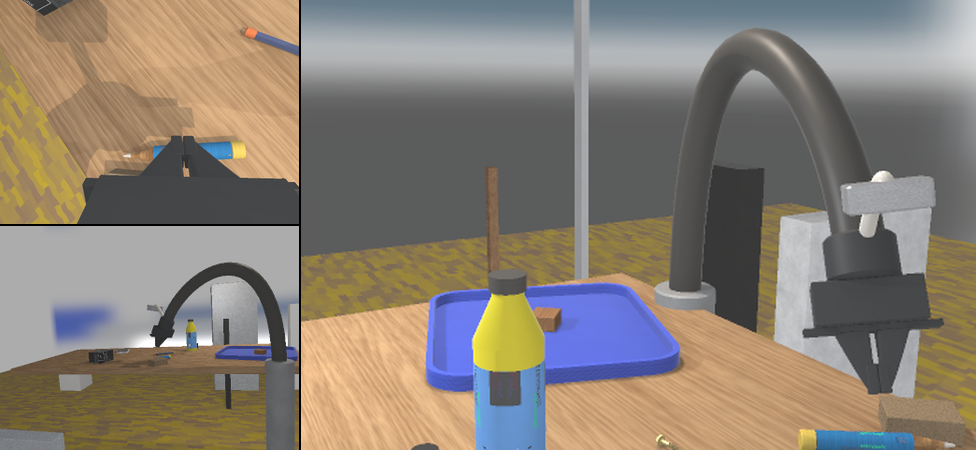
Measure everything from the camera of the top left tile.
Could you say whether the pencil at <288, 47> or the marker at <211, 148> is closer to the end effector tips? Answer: The marker
